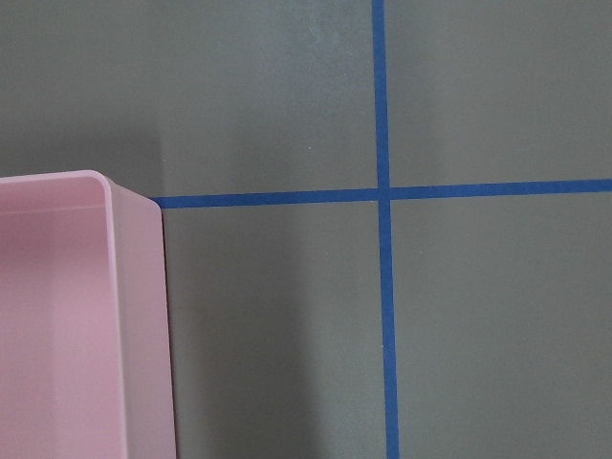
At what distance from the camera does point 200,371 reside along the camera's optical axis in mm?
375

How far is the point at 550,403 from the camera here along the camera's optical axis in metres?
0.354

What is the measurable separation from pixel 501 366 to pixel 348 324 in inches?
5.01

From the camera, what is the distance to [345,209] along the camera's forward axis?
1.210 ft

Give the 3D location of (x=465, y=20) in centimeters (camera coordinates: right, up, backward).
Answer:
(13.1, 17.2, -36.5)

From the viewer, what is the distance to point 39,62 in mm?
392

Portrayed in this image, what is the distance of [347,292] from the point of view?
14.47 inches

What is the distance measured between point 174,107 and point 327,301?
0.694ft

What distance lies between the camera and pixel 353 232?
36.8cm

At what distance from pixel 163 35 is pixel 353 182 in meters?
0.209

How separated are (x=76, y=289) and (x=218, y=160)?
165 mm

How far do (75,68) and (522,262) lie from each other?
0.416 m

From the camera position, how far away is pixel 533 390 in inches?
13.98

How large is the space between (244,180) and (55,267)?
7.10 inches

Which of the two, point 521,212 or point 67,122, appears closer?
point 521,212

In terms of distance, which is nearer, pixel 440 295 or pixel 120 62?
pixel 440 295

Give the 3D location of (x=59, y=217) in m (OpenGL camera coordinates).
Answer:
(-0.215, 0.009, -0.383)

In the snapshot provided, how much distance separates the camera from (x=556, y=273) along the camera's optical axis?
35.5 centimetres

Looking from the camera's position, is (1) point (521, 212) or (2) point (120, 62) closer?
(1) point (521, 212)

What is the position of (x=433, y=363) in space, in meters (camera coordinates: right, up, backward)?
(0.103, -0.111, -0.361)

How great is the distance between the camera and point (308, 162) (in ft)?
1.220
